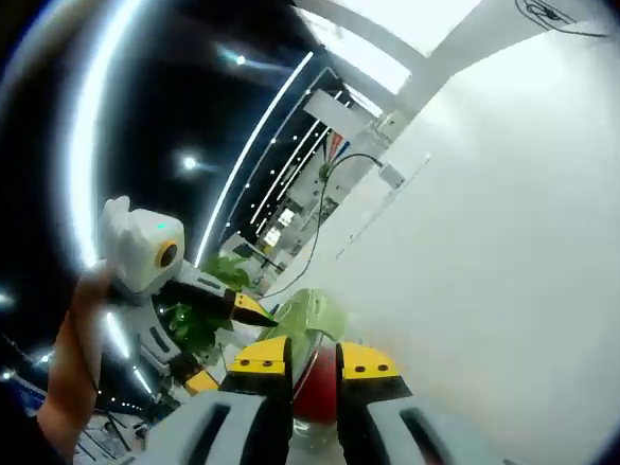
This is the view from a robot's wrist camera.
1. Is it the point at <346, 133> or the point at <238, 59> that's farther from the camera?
point at <346, 133>
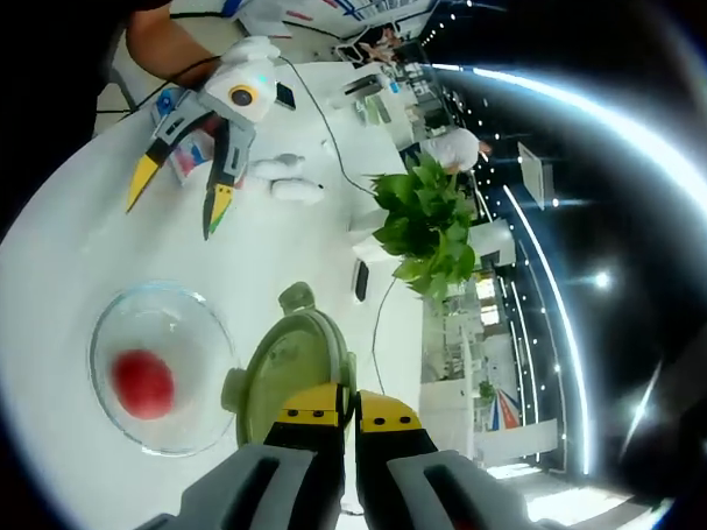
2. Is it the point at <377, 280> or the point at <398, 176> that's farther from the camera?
point at <377, 280>
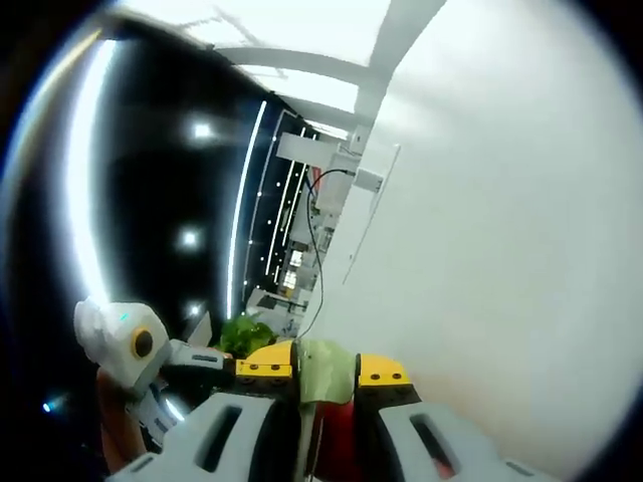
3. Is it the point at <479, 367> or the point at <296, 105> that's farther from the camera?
point at <296, 105>
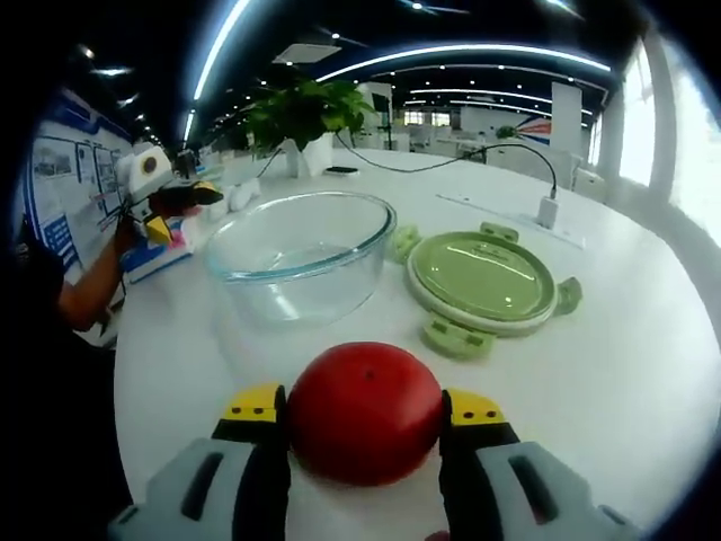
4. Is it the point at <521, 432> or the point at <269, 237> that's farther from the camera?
point at <269, 237>
